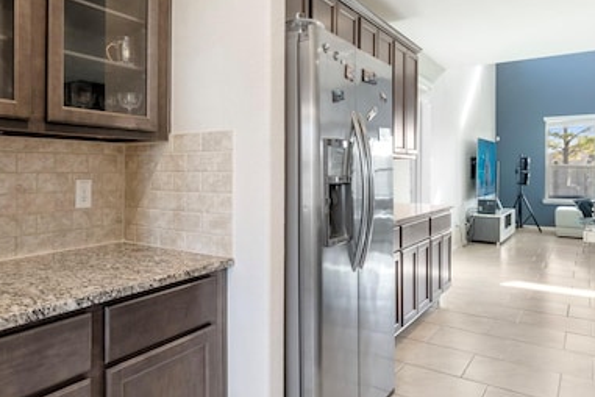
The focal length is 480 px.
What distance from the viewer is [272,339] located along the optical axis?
69.3 inches

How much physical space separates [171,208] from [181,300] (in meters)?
0.48

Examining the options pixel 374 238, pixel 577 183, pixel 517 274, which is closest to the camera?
pixel 374 238

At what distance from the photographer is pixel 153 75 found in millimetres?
1795

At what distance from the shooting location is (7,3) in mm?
1299

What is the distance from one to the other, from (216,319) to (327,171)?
72 centimetres

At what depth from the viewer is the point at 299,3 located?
8.35 ft

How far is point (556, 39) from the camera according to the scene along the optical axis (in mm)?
5828

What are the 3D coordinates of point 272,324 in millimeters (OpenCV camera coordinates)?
(-101, 452, 1759)

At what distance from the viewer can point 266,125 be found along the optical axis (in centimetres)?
169

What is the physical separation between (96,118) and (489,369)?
9.17 feet

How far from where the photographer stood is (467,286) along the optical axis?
532 centimetres

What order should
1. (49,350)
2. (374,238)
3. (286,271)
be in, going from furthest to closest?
(374,238), (286,271), (49,350)

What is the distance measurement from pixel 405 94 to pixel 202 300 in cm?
337

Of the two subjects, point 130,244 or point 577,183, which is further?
point 577,183

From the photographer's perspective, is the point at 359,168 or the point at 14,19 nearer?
the point at 14,19

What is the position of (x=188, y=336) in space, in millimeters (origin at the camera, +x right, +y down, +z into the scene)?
(-383, 474, 1629)

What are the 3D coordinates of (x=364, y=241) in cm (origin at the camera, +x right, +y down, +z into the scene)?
(27, 18, 209)

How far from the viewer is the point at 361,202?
2.06 meters

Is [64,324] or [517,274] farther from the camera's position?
[517,274]

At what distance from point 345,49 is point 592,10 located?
383cm

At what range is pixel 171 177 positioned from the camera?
76.3 inches

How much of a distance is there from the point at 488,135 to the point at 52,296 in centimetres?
1013
